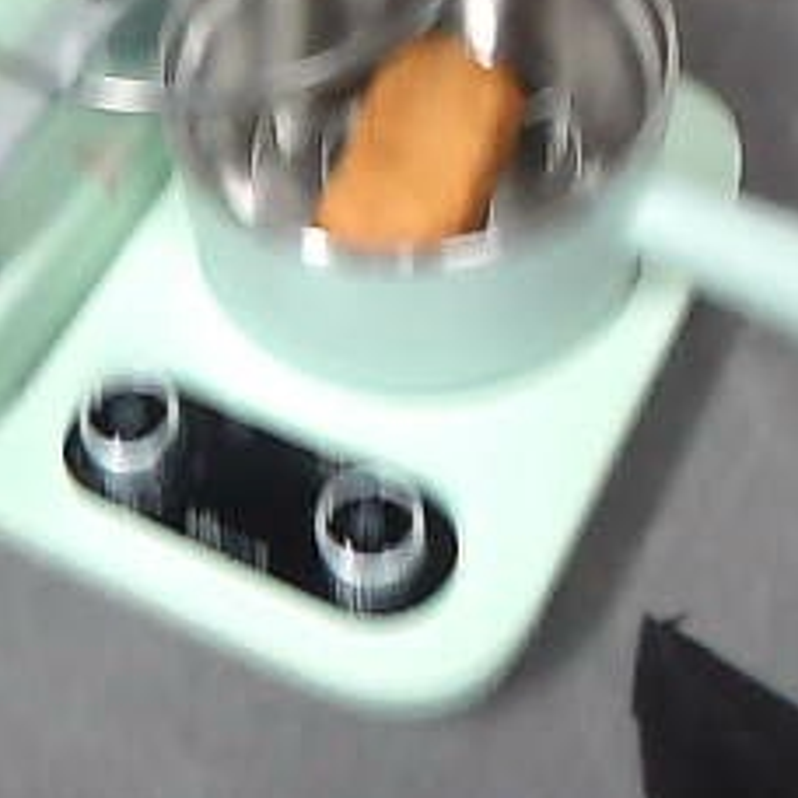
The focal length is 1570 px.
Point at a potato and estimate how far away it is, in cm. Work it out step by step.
Pixel: (418, 141)
Opposite edges: (354, 123), (496, 183)
Size in the image = √((496 − 354)² + (183 − 123)²) = 154 px
Physical size ≈ 4.6 cm
Depth = focal length × physical size / size in the image = 1570 × 4.6 / 154 = 46.9 cm
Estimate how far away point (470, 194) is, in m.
0.460
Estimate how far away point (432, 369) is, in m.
0.494
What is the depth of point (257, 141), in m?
0.511
